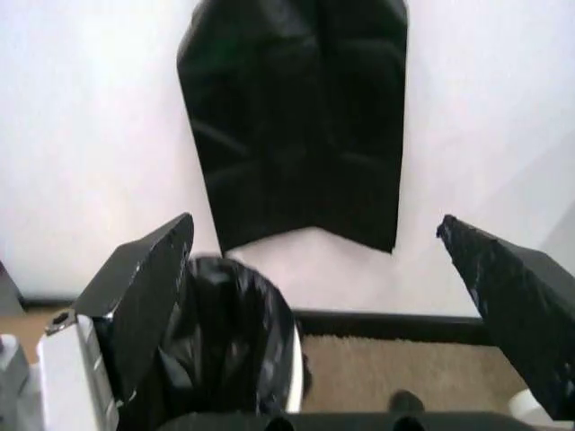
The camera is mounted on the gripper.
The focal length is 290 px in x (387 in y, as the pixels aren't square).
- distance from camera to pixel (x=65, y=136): 53 cm
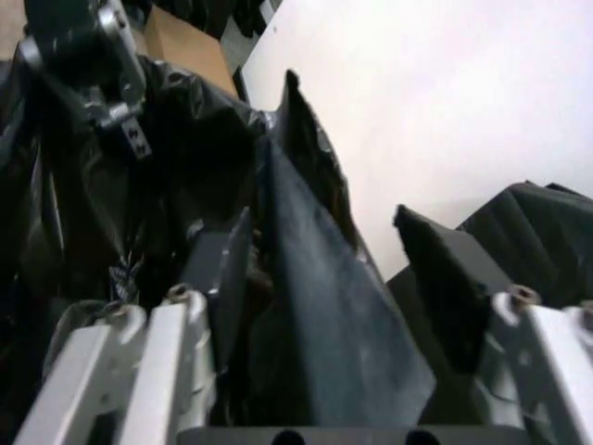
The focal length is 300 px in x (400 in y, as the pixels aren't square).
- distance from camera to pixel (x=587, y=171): 34 cm
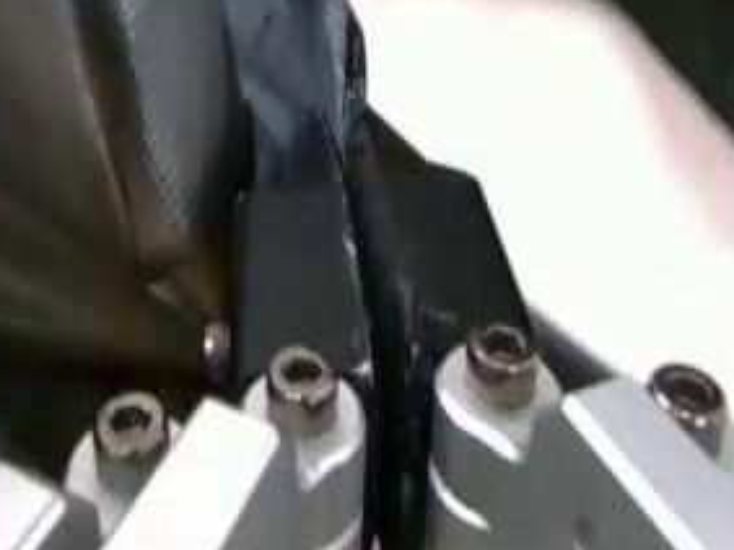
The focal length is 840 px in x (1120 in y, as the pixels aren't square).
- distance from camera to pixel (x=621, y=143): 42 cm
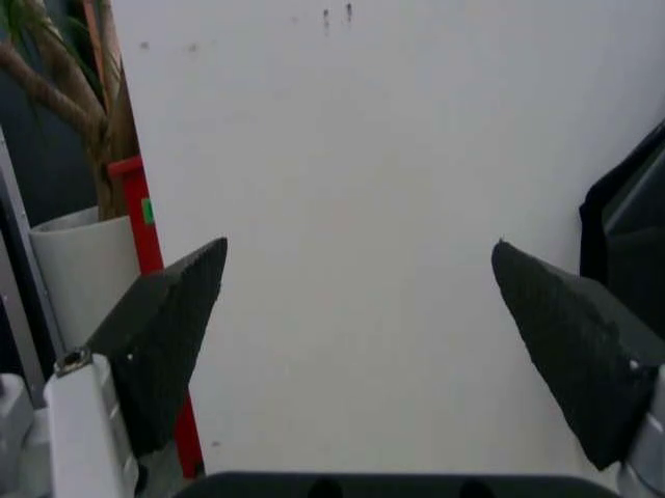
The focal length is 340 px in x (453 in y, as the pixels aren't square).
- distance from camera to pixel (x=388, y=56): 43 cm
